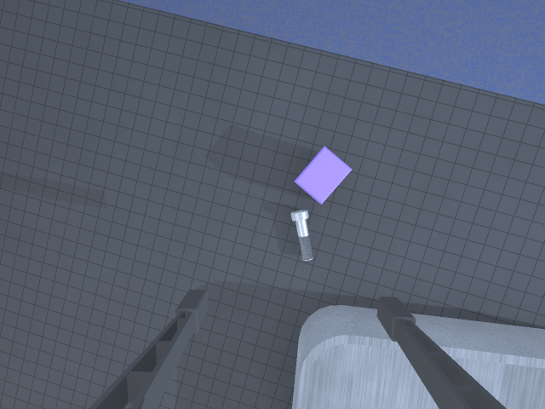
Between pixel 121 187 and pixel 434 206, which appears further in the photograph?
pixel 121 187

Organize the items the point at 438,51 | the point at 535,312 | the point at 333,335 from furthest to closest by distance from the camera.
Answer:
1. the point at 438,51
2. the point at 535,312
3. the point at 333,335

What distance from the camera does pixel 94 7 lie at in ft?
0.850

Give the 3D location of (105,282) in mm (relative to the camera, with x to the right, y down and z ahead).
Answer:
(-170, 79, 278)

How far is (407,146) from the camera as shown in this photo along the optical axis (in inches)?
9.62

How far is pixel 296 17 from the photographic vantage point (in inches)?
32.75

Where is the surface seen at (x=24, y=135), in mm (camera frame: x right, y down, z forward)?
(-249, -69, 274)

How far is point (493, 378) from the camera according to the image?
249 mm

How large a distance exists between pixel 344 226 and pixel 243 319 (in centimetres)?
13.3

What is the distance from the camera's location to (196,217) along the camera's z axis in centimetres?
26.5

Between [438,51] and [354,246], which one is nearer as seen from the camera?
[354,246]

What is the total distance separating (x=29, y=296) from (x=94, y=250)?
8.9cm

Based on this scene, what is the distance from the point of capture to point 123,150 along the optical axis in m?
0.266

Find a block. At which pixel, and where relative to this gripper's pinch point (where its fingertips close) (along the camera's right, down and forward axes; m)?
(323, 175), offset (0.028, -0.079, 0.058)

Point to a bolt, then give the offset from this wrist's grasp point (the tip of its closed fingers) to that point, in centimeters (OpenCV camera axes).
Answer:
(302, 233), offset (1.6, -3.1, 9.0)

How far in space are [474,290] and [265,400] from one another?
22.5cm

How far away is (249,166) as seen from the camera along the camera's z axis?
25.7 centimetres

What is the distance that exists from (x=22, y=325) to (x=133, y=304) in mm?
126

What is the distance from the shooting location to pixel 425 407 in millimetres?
256
